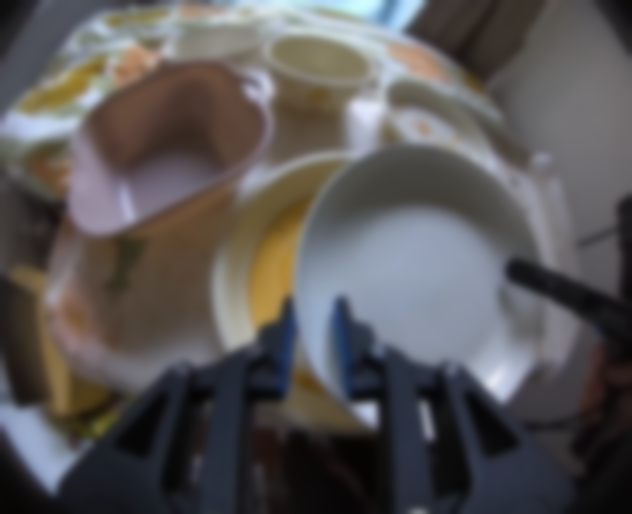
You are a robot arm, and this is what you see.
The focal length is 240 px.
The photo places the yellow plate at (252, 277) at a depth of 5.8 in.
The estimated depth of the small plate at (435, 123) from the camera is 11.0 in.
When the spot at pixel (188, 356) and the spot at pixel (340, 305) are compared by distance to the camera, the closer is the spot at pixel (340, 305).
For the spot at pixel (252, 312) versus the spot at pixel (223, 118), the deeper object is the spot at pixel (223, 118).
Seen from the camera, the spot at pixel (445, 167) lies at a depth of 5.9 in.
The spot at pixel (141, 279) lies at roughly 5.6 in from the camera.
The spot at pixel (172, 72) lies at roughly 5.7 in from the camera.
